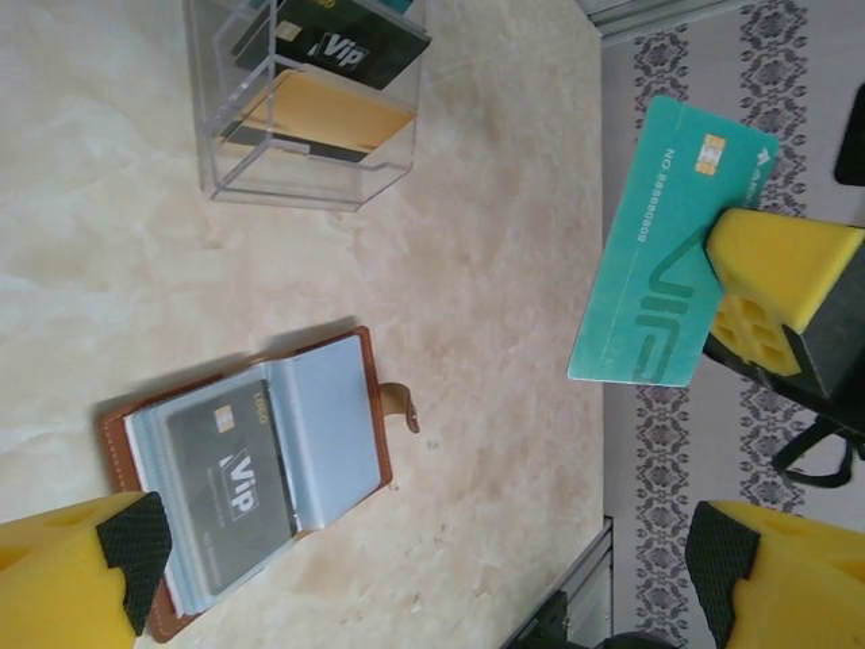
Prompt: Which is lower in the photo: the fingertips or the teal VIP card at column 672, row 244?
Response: In the photo, the fingertips appear lower than the teal VIP card at column 672, row 244.

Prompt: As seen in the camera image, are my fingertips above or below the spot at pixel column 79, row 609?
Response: In the camera image, the fingertips are above the spot at pixel column 79, row 609.

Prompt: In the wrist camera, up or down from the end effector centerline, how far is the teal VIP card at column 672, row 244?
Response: Move 2.4 cm up.

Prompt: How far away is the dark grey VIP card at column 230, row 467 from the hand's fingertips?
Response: 17.7 cm.

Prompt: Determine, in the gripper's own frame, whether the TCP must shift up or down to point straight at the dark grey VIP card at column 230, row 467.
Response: The gripper should go down.

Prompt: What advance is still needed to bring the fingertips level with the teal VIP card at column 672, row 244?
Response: 9.0 cm in the pointing direction.

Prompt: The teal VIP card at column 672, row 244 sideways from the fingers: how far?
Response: 7.6 cm to the right.

